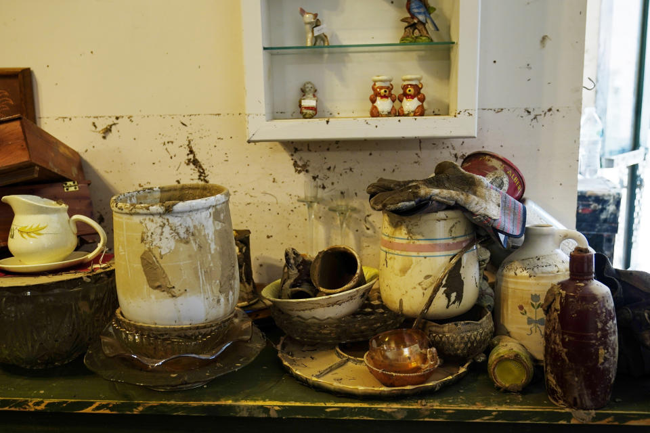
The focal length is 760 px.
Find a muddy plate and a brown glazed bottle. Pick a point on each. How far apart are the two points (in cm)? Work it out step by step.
Muddy plate: pixel (353, 371), depth ≈ 114.1 cm
Brown glazed bottle: pixel (579, 337), depth ≈ 103.2 cm
Offset in the image plane ≈ 30.9 cm
Depth offset = 114.1 − 103.2 = 10.9 cm
Distance = √(offset in the image plane² + depth offset²) = √(30.9² + 10.9²) = 32.8 cm
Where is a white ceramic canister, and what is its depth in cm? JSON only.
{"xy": [175, 254], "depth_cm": 107.1}
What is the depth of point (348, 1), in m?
1.376
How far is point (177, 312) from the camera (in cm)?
109.0
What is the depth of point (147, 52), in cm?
143.8
